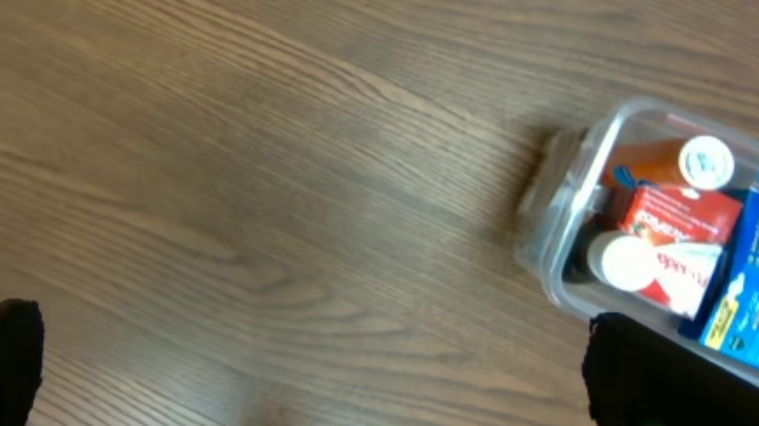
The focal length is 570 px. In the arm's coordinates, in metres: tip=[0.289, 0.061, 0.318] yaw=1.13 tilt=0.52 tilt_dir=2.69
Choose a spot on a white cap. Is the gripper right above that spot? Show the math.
White cap: at (703, 156)
Where the gripper would land: (309, 207)
Error right in the picture ~ 0.199 m
Error up in the picture ~ 0.037 m
Picture right, in the arm's axes = (cos(yaw), sin(yaw)) = (cos(1.13), sin(1.13)) = (0.427, 0.904)
Picture up, in the arm's axes = (-sin(yaw), cos(yaw)) = (-0.904, 0.427)
Move = error right * picture right + error up * picture up = 0.199 * (0.427, 0.904) + 0.037 * (-0.904, 0.427) = (0.052, 0.196) m
Target = tip + move = (0.289, 0.061) + (0.052, 0.196) = (0.341, 0.257) m
Distance to move = sqrt(0.052**2 + 0.196**2) = 0.203 m
Lined up (within 0.02 m)? 0.203 >= 0.02, so no
